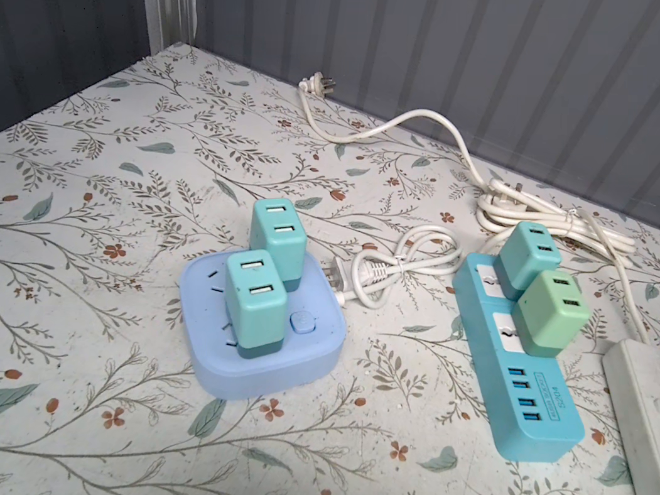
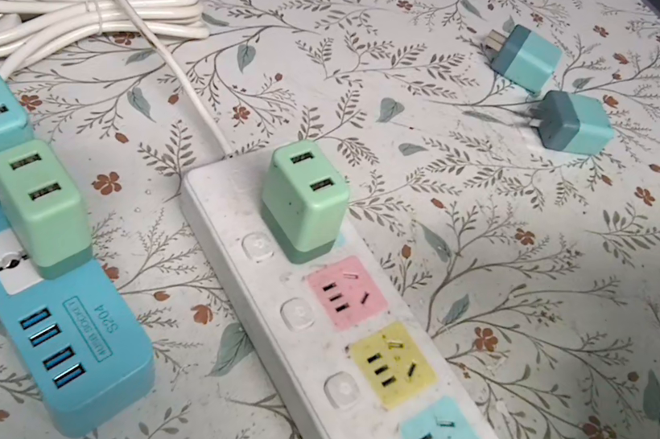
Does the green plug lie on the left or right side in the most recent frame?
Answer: Left
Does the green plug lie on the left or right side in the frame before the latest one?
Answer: Right
